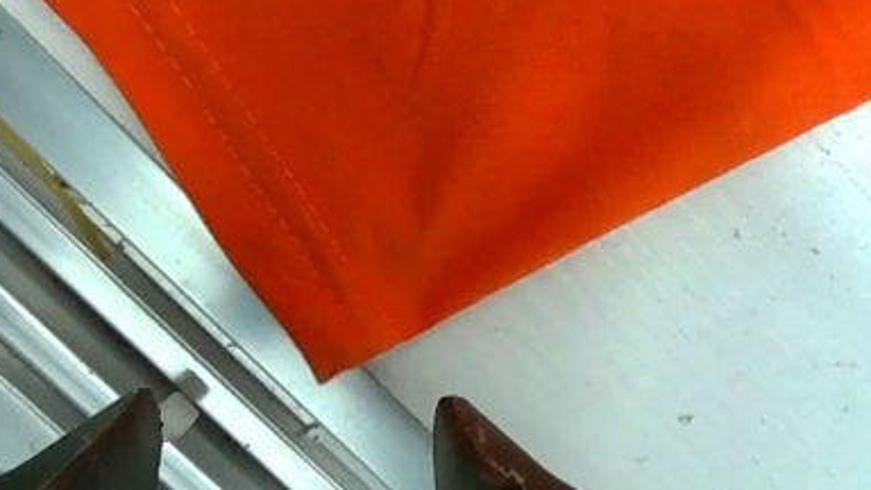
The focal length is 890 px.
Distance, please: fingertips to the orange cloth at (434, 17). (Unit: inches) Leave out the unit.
2.8
